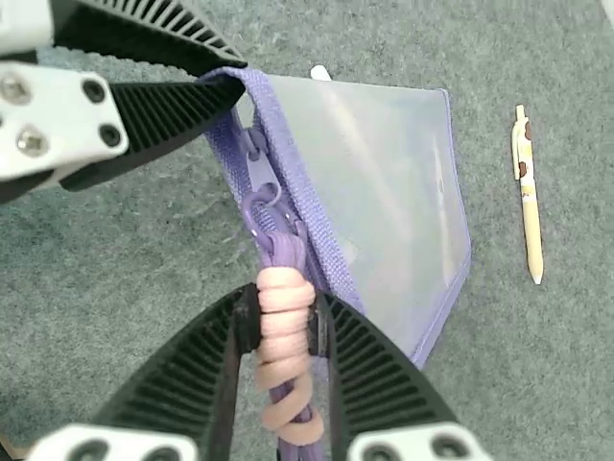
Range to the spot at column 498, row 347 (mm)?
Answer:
~348 millimeters
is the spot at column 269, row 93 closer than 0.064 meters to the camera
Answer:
No
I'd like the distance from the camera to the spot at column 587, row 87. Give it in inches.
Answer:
~14.9 inches
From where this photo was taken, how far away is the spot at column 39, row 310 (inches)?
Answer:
~10.3 inches
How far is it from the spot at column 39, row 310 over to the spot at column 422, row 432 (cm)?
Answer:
~26.1 centimeters
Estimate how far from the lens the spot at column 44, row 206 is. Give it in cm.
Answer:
~26.2 centimeters
